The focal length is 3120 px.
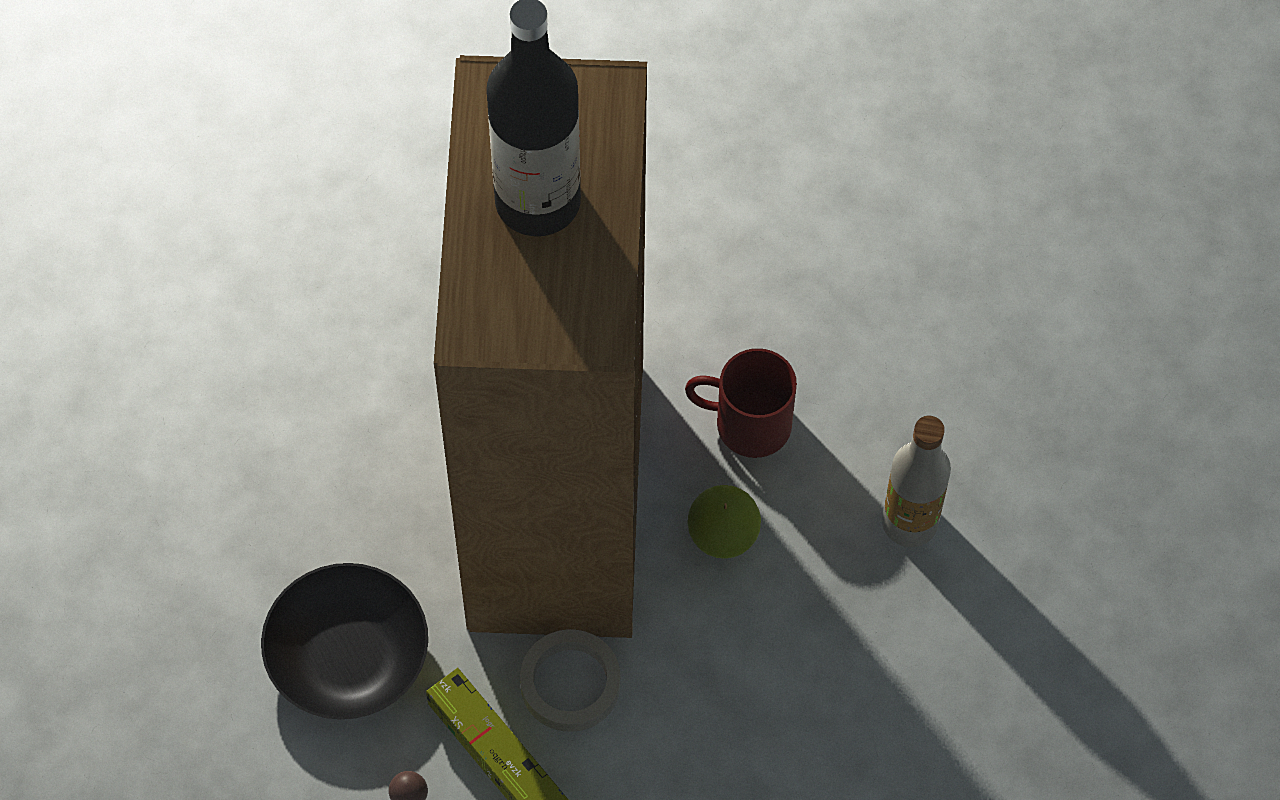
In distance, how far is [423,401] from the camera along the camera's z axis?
3368 mm

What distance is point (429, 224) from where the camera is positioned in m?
3.462

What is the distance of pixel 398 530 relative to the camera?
10.837 ft

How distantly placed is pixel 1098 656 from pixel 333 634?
2.610 feet

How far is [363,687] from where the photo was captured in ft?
10.573

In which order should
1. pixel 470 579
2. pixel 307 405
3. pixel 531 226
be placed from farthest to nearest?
1. pixel 307 405
2. pixel 470 579
3. pixel 531 226

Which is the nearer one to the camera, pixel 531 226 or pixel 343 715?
pixel 531 226

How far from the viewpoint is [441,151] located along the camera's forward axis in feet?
11.489

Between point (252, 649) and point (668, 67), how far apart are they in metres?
0.830

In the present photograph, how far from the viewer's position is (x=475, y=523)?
9.821 ft

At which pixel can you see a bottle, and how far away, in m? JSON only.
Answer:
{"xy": [534, 129], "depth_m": 2.574}

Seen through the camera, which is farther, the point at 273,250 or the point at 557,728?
the point at 273,250

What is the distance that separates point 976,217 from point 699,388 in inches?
14.76

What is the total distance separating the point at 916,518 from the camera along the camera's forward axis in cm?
322.9

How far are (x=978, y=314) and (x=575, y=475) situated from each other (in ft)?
2.312

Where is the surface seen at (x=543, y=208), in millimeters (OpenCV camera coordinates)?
(-83, -165, 2696)

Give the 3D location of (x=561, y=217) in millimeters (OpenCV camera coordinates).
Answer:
(-68, -159, 2724)

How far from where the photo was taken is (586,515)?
2.966 m
